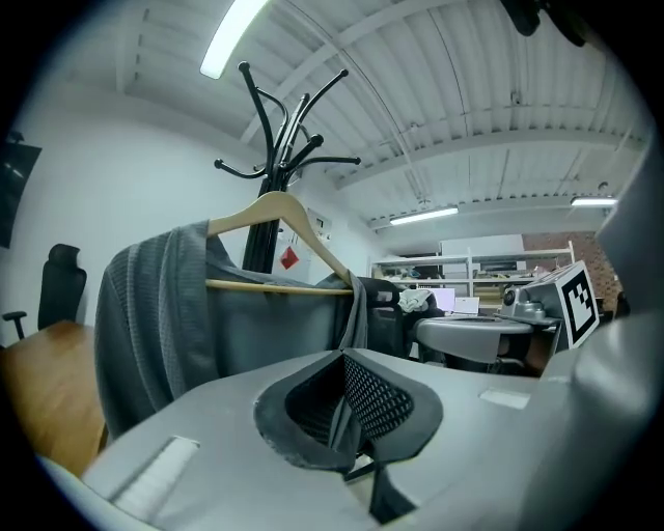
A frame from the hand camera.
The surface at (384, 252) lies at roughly 12.7 ft from the camera.
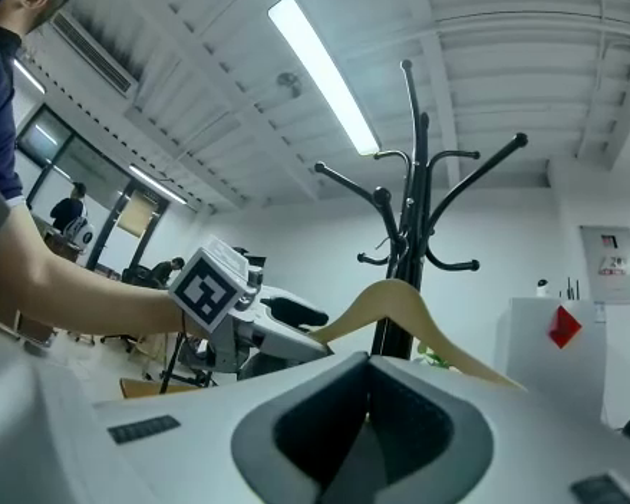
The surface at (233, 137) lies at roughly 7.9 ft from the camera.
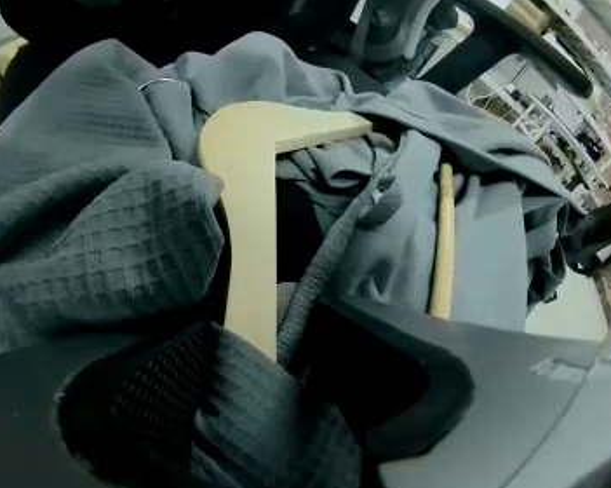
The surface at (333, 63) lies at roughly 1.2 ft from the camera.
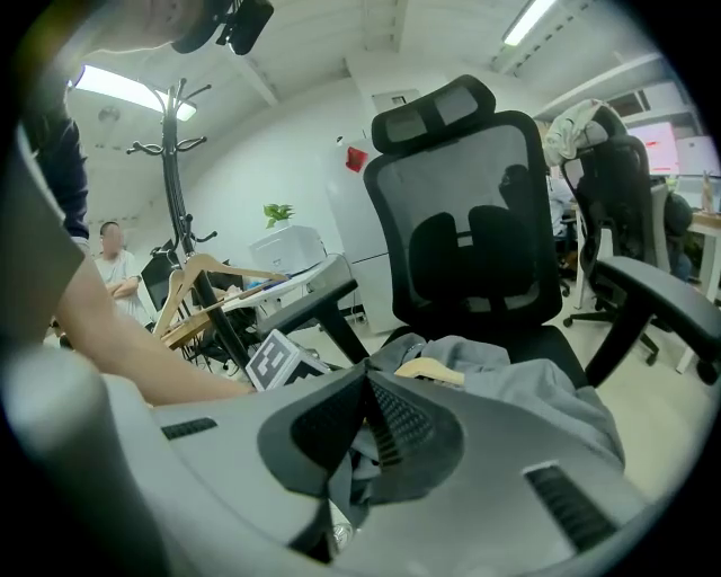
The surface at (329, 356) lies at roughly 4.9 ft from the camera.
